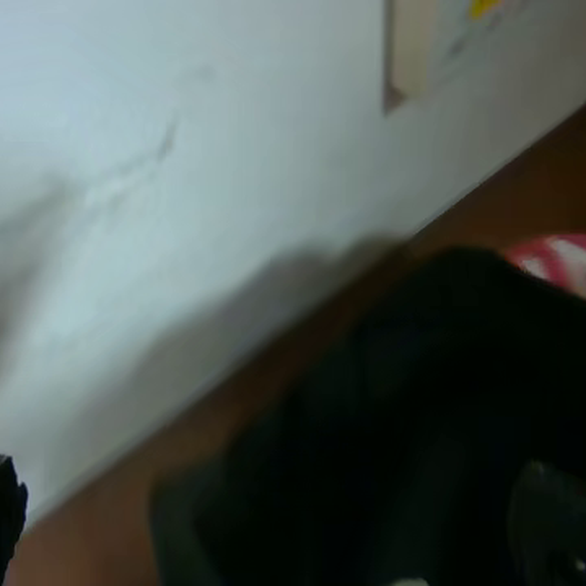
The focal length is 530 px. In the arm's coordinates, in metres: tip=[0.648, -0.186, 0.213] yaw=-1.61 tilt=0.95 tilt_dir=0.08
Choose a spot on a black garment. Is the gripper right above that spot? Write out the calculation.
Black garment: at (489, 375)
Where the gripper would land: (334, 551)
Offset right in the image ≈ 0.061 m
Offset up in the image ≈ 0.045 m
Image right, in the arm's axes = (cos(yaw), sin(yaw)) = (cos(-1.61), sin(-1.61)) = (-0.039, -0.999)
Image up, in the arm's axes = (-sin(yaw), cos(yaw)) = (0.999, -0.039)
Move = offset right × image right + offset up × image up = 0.061 × (-0.039, -0.999) + 0.045 × (0.999, -0.039) = (0.043, -0.063) m
New position = tip + move = (0.648, -0.186) + (0.043, -0.063) = (0.691, -0.249) m
Length of the move = √(0.043² + (-0.063)²) = 0.076 m
Lined up (within 0.02 m)? 0.076 ≥ 0.02, so no
